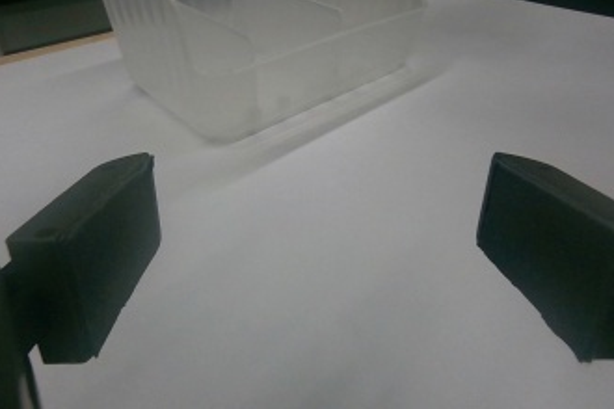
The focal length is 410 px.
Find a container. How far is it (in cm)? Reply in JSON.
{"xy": [272, 75], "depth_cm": 24.8}
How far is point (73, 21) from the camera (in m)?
1.57
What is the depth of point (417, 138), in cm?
27.5
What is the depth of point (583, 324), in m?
0.07
